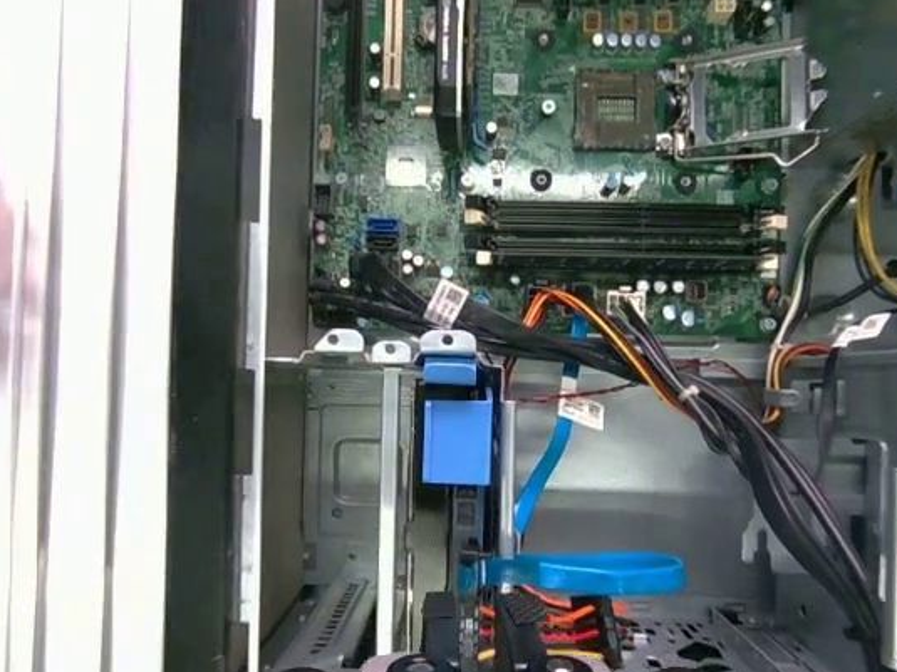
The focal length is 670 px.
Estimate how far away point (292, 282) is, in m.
0.310
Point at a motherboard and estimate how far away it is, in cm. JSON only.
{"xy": [534, 126], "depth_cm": 35.3}
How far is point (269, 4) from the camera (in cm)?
20.4
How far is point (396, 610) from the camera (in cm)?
21.4
